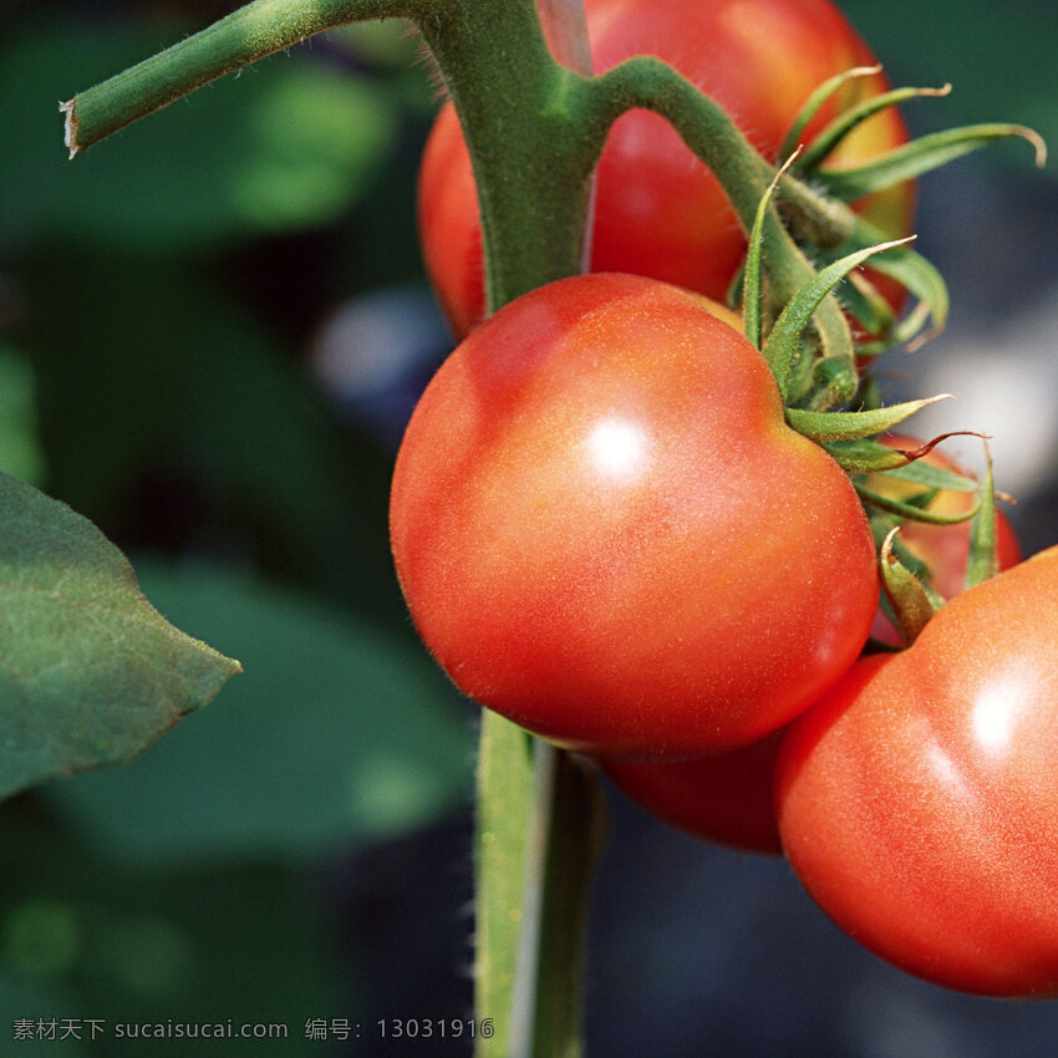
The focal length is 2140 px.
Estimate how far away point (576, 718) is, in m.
0.263
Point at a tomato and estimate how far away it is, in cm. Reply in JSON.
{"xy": [1037, 779], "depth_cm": 27.1}
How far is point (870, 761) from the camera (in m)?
0.279
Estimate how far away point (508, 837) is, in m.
0.321
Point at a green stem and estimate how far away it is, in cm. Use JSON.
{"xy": [730, 174], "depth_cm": 27.9}
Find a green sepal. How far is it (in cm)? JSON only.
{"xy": [921, 157], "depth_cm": 31.8}
